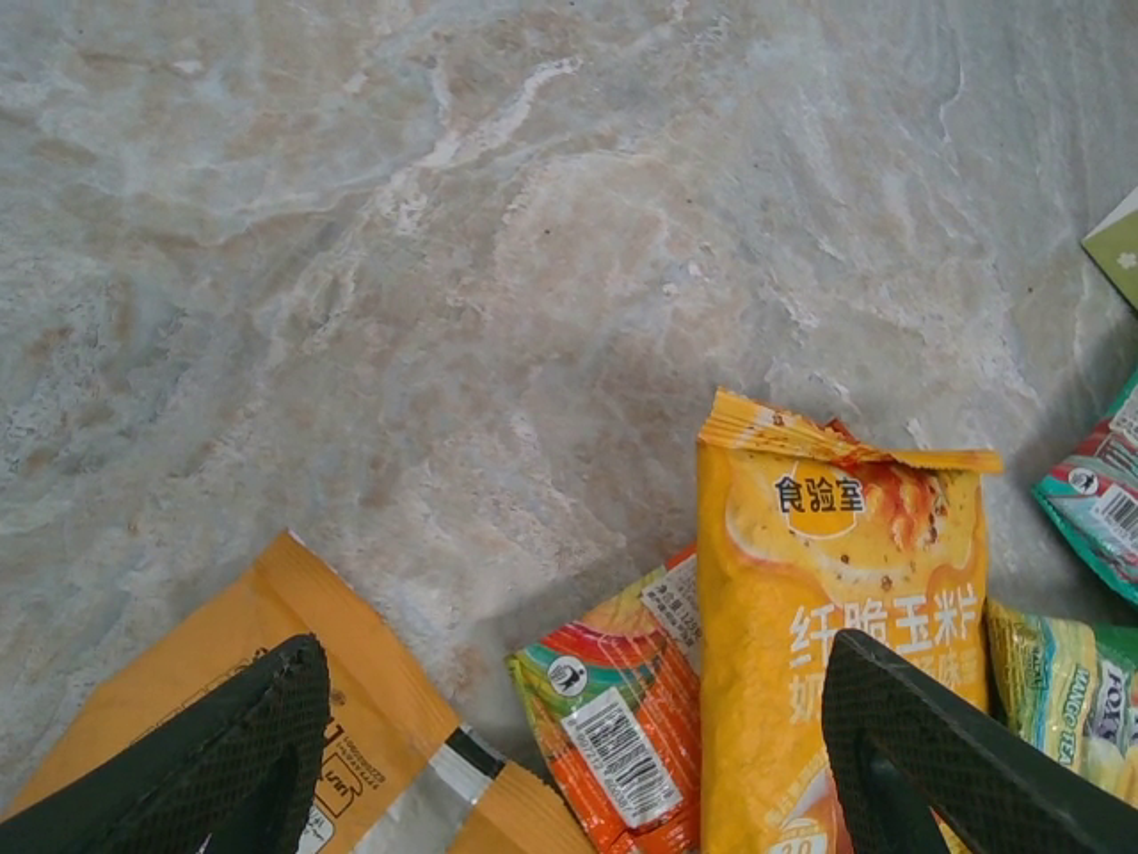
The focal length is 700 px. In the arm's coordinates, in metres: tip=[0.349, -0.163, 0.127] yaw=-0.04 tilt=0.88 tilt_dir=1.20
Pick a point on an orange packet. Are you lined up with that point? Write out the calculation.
Orange packet: at (356, 712)
Where the gripper would land, going straight down: (429, 671)
Gap right in the picture: about -0.020 m
Gap up in the picture: about -0.011 m
Picture right, in the arm's axes = (cos(yaw), sin(yaw)) = (cos(-0.04), sin(-0.04)) = (0.999, -0.040)
Picture up, in the arm's axes = (-sin(yaw), cos(yaw)) = (0.040, 0.999)
Move = gap right * picture right + gap up * picture up = -0.020 * (0.999, -0.040) + (-0.011) * (0.040, 0.999) = (-0.020, -0.010) m
New position = tip + move = (0.349, -0.163) + (-0.020, -0.010) = (0.329, -0.173) m
Distance to move = sqrt((-0.020)^2 + (-0.010)^2) = 0.022 m
Lined up (within 0.02 m)? 0.022 >= 0.02, so no
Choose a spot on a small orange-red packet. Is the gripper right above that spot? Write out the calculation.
Small orange-red packet: at (623, 712)
Where the gripper would land, going straight down: (429, 671)
Gap right in the picture: about 0.052 m
Gap up in the picture: about -0.011 m
Picture right, in the arm's axes = (cos(yaw), sin(yaw)) = (cos(-0.04), sin(-0.04)) = (0.999, -0.040)
Picture up, in the arm's axes = (-sin(yaw), cos(yaw)) = (0.040, 0.999)
Move = gap right * picture right + gap up * picture up = 0.052 * (0.999, -0.040) + (-0.011) * (0.040, 0.999) = (0.052, -0.013) m
New position = tip + move = (0.349, -0.163) + (0.052, -0.013) = (0.401, -0.176) m
Distance to move = sqrt(0.052^2 + (-0.013)^2) = 0.054 m
Lined up (within 0.02 m)? 0.054 >= 0.02, so no
